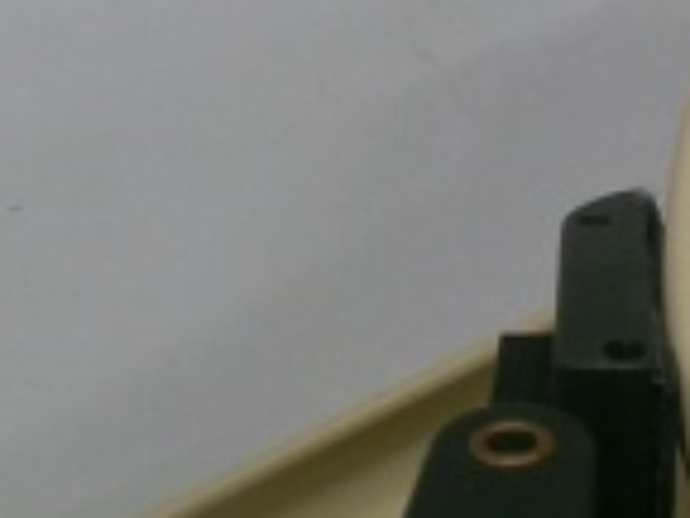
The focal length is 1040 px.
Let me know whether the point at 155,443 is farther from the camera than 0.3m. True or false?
False
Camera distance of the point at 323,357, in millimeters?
From where the picture was taken, the point at 323,357 is about 153mm away.
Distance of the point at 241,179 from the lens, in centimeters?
From the lens, the point at 241,179 is about 17.0cm away.
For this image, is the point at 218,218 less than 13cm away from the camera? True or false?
False
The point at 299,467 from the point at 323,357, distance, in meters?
distance from the point at 299,467 to the point at 323,357 is roughly 0.021m
